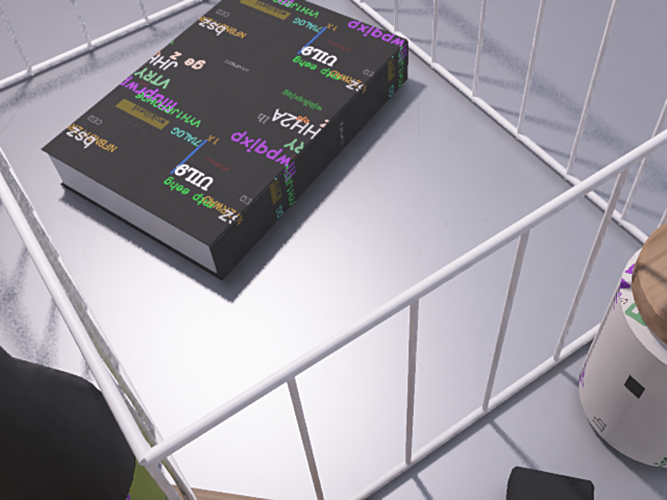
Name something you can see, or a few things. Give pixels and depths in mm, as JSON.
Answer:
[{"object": "book", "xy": [229, 124], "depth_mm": 483}]

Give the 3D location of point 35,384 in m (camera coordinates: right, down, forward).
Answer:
(-0.089, 0.040, 0.223)

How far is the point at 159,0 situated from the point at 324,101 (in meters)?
0.23

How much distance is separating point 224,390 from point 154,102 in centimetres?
20.6

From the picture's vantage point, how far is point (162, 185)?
17.92 inches

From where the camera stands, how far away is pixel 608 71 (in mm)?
543

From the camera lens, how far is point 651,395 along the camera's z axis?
0.32m

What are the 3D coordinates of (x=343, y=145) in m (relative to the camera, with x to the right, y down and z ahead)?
(0.007, -0.072, 0.509)

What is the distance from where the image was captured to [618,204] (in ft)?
1.54

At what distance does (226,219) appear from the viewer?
43.6 centimetres

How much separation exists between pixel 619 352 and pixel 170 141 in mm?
298

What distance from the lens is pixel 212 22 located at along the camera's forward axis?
0.55 metres

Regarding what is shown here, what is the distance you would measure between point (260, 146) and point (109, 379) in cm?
25.8

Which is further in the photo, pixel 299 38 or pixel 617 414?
pixel 299 38

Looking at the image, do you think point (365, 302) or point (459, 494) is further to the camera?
point (365, 302)

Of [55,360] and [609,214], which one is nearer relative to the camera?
[609,214]

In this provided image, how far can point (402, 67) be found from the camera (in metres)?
0.53

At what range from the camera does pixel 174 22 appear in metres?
0.61
